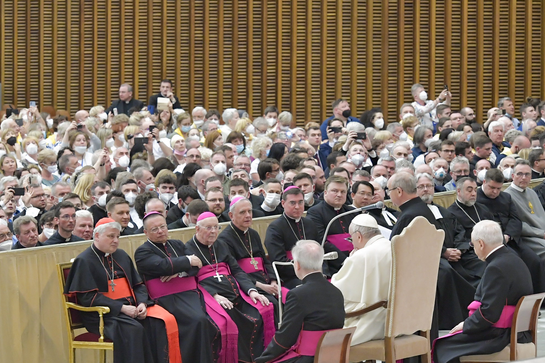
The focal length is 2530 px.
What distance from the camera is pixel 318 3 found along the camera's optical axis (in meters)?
37.7

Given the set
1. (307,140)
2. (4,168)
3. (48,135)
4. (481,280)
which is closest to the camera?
(481,280)

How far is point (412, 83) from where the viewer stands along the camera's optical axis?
37151 millimetres

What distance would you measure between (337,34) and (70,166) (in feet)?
47.8

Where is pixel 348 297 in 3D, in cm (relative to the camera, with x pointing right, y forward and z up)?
(43, 1454, -66)

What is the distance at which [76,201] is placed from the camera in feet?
59.1

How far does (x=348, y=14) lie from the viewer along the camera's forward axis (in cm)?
3748

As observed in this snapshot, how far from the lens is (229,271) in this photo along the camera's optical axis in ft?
58.8

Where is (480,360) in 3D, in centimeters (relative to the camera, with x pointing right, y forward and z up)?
(117, 1430, -101)

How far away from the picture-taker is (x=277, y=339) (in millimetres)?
12980

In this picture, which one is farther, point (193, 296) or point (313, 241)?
point (193, 296)

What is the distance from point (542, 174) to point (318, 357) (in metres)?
12.5

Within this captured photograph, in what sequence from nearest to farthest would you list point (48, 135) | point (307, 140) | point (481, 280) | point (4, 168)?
point (481, 280)
point (4, 168)
point (307, 140)
point (48, 135)

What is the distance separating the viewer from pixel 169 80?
128 feet

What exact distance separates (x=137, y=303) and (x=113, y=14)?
75.7ft

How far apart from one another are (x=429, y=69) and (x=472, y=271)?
1667 centimetres

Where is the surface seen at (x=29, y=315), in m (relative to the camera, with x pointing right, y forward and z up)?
(-1.59, 16.61, -0.88)

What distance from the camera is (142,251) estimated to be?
16991 mm

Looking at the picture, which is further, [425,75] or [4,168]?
[425,75]

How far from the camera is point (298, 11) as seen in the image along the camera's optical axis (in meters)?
37.9

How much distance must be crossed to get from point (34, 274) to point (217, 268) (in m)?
1.62

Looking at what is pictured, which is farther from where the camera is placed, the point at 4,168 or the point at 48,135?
the point at 48,135

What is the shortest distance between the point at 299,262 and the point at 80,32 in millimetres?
27391
